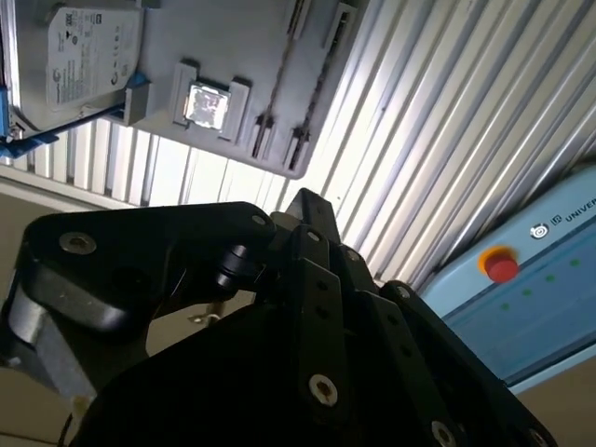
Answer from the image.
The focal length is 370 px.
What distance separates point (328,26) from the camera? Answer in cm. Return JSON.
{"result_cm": 30}
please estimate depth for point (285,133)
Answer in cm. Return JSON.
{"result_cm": 35}
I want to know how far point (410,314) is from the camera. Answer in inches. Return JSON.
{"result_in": 4}
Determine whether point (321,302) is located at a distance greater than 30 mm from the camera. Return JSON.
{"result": true}
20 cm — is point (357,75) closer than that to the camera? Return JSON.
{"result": false}
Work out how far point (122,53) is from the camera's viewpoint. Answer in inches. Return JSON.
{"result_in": 11}
